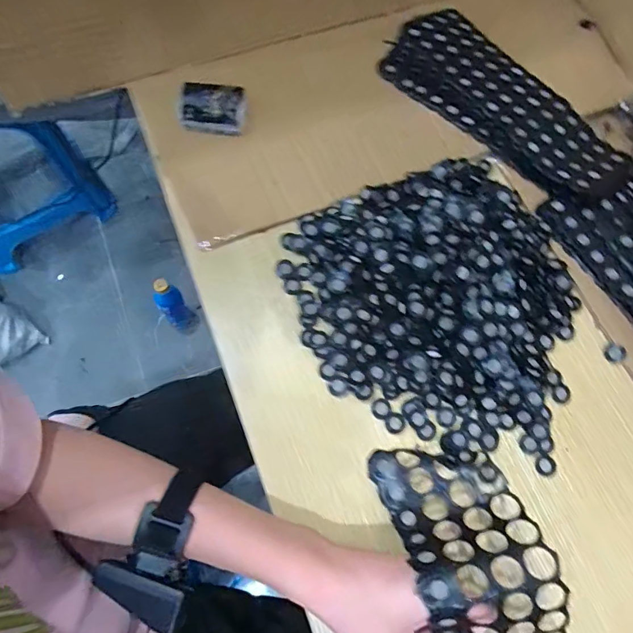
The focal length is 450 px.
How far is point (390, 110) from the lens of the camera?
527mm

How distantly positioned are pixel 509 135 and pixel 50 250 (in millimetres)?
1223

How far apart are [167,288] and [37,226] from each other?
16.83 inches

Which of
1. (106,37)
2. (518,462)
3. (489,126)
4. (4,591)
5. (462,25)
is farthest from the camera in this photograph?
(462,25)

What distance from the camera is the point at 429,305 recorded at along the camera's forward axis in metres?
0.408

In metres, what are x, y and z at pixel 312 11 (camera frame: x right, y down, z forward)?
(-0.004, -0.364, 0.532)

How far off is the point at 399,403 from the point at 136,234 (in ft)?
3.795

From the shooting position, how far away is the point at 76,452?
12.61 inches

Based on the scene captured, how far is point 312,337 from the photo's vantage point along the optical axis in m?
0.413

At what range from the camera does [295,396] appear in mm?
399

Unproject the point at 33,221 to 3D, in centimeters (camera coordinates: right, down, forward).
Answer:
(-71.0, -23.8, 111.5)

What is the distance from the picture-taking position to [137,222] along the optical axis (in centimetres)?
133.7

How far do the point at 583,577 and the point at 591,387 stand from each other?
6.61 inches

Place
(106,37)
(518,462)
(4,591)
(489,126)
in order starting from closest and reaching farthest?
(4,591) < (518,462) < (106,37) < (489,126)

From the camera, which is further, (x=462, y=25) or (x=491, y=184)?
(x=462, y=25)

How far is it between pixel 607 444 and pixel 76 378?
115.2cm

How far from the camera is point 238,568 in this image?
31.0 cm

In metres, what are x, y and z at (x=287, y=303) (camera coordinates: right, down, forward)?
(-0.028, -0.012, 0.424)

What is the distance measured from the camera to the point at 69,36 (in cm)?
46.3

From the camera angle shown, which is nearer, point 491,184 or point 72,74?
point 491,184

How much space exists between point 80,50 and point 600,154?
59.7 cm

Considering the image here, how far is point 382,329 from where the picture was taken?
0.406 metres

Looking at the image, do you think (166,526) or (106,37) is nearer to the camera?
(166,526)
